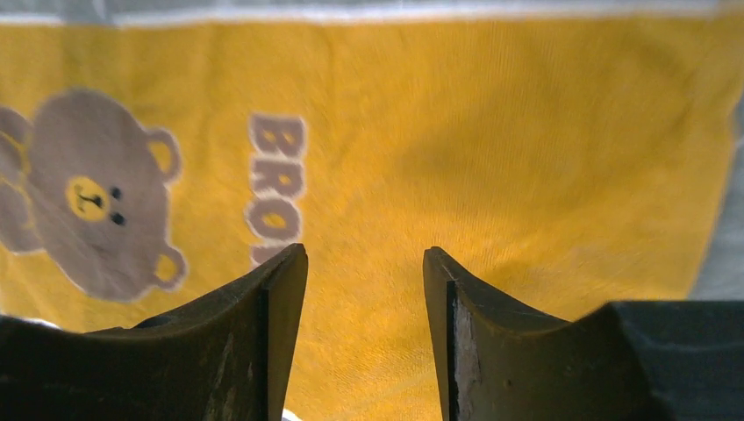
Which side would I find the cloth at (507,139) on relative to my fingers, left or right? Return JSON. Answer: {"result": "right"}
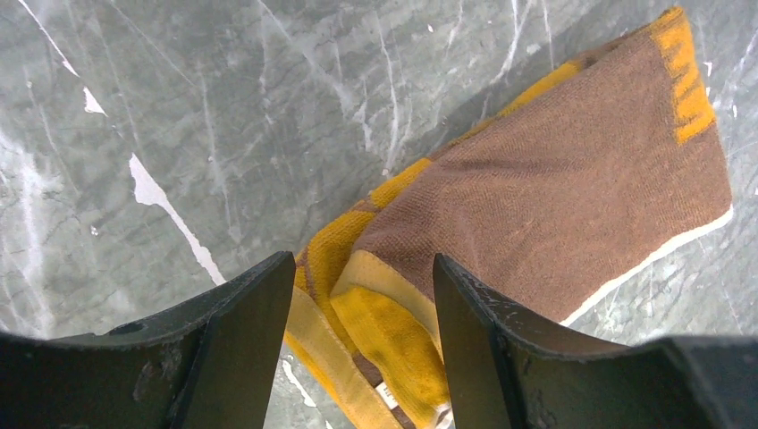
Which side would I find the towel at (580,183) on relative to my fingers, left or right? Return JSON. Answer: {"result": "right"}
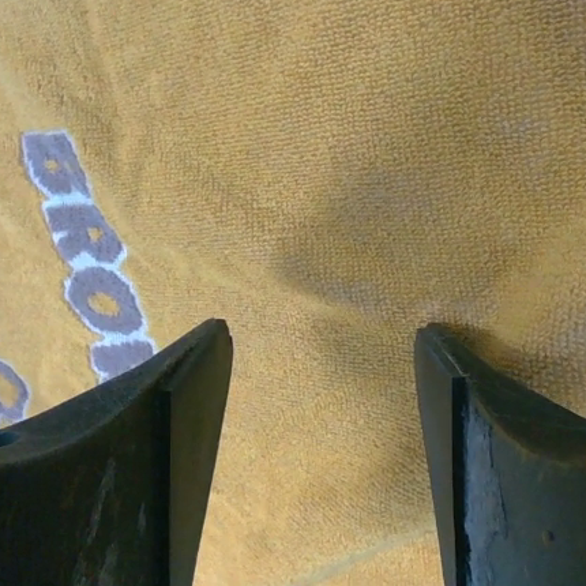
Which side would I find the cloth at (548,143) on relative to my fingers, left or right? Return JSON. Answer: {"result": "right"}
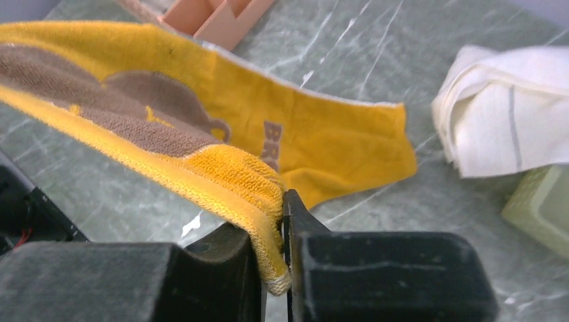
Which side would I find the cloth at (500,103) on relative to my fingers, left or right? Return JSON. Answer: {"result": "right"}
